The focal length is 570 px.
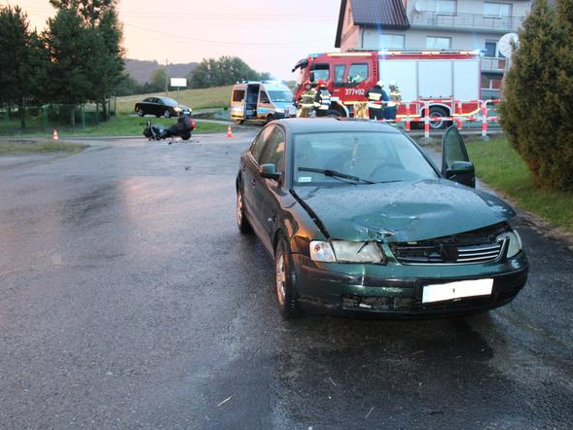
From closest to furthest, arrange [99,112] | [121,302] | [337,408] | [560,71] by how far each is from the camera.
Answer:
[337,408]
[121,302]
[560,71]
[99,112]

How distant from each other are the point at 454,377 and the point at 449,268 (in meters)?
0.70

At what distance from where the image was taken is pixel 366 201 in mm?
4372

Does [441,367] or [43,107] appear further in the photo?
[43,107]

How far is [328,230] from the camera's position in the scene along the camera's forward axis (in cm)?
394

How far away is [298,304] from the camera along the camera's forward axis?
4148mm

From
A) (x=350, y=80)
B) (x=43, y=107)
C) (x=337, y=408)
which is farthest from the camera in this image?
(x=43, y=107)

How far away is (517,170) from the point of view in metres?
11.2

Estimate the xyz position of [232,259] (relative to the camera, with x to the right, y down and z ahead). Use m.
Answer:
(-0.58, 0.48, 6.17)

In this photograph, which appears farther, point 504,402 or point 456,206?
point 456,206

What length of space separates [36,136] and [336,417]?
30109 mm

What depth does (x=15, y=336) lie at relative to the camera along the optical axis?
163 inches

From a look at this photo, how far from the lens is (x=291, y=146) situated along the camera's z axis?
5391 millimetres

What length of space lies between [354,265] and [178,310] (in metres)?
1.66

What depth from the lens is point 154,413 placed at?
3.12m

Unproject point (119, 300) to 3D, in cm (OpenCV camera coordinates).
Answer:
(-144, 73, 494)

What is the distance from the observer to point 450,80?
942 inches

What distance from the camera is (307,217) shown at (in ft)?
13.7

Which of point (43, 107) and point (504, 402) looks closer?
point (504, 402)

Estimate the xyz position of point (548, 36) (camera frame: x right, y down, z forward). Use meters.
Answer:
(3.72, -2.54, 8.06)

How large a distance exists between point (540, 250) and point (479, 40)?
144ft

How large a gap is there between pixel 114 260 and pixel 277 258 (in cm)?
239

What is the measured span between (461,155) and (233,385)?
5.19m
